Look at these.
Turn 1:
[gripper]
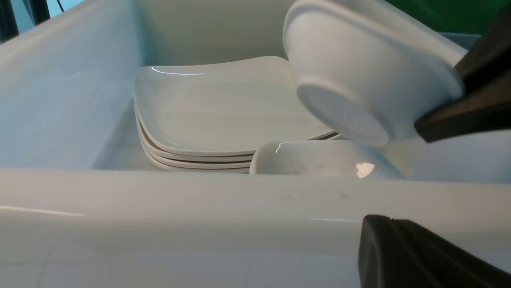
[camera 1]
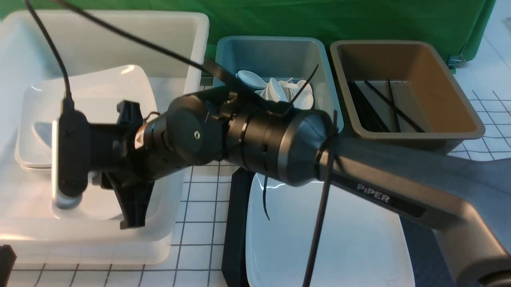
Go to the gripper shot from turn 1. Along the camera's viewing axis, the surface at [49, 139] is 0.322 m out.
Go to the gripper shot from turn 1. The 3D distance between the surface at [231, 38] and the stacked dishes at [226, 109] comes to 0.181 m.
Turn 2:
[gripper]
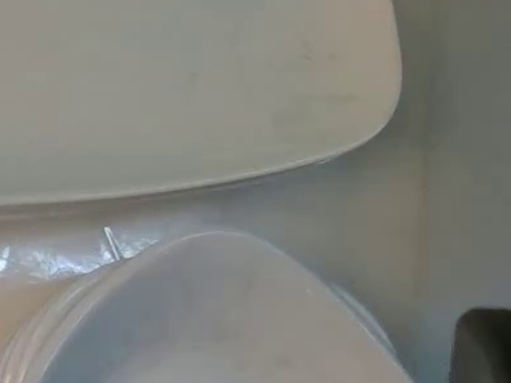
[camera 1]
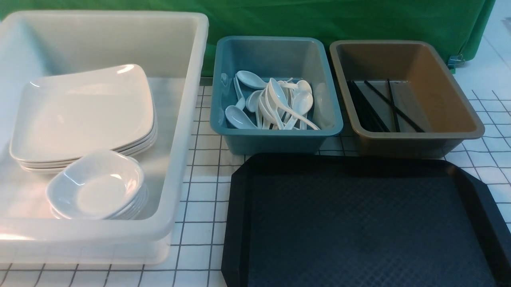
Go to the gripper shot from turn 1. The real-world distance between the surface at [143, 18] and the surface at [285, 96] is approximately 0.257 m.
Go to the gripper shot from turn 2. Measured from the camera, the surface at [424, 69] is 0.468 m away.
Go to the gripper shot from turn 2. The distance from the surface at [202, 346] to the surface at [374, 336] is 0.053 m.
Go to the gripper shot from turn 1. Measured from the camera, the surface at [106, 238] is 0.138 m away.
